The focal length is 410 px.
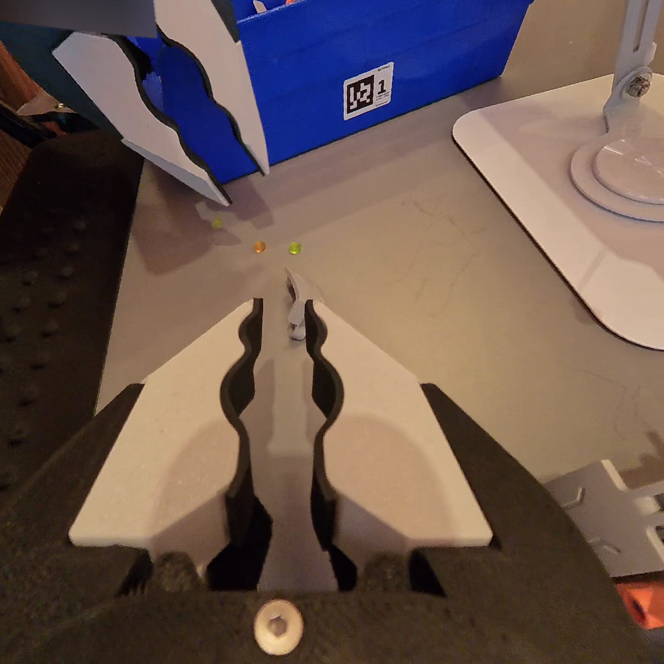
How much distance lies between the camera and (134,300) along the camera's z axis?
25.8 cm

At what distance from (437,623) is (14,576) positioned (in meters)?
0.057

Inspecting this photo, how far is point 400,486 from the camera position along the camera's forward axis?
72 mm

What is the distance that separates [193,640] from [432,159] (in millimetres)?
330

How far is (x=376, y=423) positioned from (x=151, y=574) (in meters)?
0.048

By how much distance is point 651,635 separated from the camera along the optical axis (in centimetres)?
12.3

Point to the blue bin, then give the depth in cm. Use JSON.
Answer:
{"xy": [404, 27], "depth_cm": 29.0}

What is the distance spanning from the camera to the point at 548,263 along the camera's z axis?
25.9cm

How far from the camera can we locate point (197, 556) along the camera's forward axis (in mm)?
66

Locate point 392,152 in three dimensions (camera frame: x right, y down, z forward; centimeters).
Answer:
(4.2, -13.6, 32.7)

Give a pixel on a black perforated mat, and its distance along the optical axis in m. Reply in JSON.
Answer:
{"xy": [48, 330], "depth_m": 0.220}

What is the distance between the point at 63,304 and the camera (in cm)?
23.1

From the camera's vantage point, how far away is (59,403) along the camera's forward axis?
7.85 inches

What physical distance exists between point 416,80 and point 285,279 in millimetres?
197

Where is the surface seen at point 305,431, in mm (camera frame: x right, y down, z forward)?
(-15, 51, 206)

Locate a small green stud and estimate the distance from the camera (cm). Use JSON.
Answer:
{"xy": [217, 224], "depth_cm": 29.4}

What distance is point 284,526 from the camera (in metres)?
0.181
